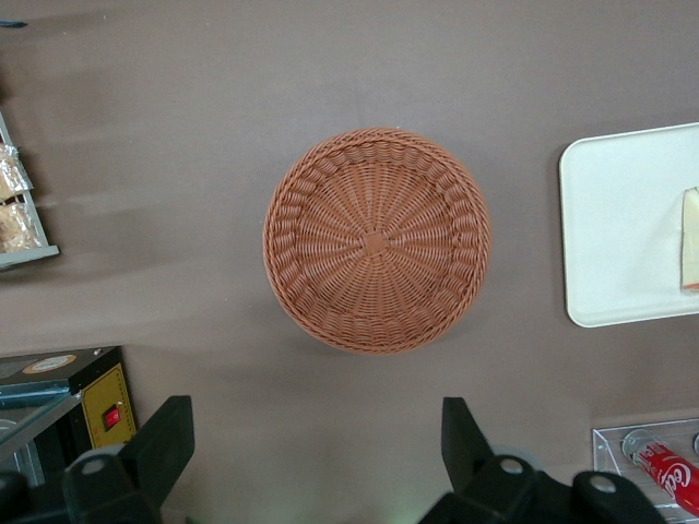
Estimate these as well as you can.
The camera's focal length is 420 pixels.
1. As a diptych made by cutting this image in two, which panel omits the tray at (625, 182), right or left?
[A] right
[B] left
[B] left
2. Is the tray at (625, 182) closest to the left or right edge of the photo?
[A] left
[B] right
[B] right
